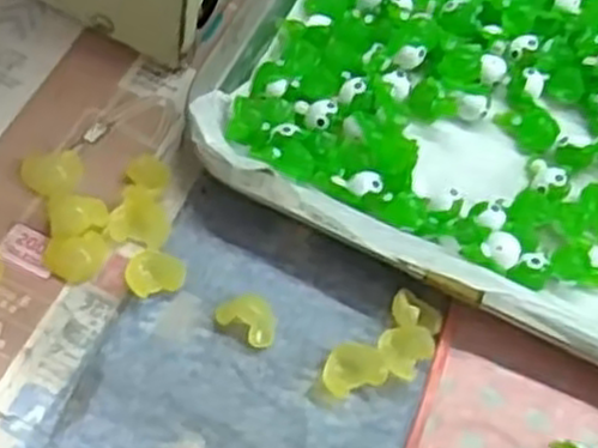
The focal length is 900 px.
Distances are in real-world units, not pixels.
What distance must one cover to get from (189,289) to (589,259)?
158 millimetres

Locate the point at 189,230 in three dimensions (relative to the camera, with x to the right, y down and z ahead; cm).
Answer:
(-4.3, 0.3, 35.5)

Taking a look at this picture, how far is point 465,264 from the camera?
33.7 cm

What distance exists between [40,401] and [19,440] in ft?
0.050

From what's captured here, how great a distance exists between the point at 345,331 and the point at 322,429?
0.040 metres

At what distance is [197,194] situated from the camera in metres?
0.365

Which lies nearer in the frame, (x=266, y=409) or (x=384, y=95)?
(x=266, y=409)

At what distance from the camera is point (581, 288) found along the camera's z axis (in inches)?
14.60

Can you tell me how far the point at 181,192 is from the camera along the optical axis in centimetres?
36.2

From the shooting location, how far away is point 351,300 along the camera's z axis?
34.9 centimetres

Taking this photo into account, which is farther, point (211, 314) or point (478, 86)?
point (478, 86)

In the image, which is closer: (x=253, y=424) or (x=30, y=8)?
(x=253, y=424)

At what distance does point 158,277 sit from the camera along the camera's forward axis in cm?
33.5

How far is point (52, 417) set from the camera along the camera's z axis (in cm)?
30.6

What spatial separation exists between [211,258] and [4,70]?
12.5 centimetres

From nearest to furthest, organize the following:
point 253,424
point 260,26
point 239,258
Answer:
point 253,424, point 239,258, point 260,26

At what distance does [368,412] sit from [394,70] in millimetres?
147

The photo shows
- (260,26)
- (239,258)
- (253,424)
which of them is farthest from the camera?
(260,26)

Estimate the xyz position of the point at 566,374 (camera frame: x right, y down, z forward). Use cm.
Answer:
(10.0, 5.7, 34.9)

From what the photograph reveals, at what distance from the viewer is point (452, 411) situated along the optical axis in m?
0.333

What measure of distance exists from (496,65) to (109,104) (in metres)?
0.169

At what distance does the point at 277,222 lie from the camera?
36.4cm

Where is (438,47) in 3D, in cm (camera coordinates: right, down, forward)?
(5.9, -7.6, 40.1)
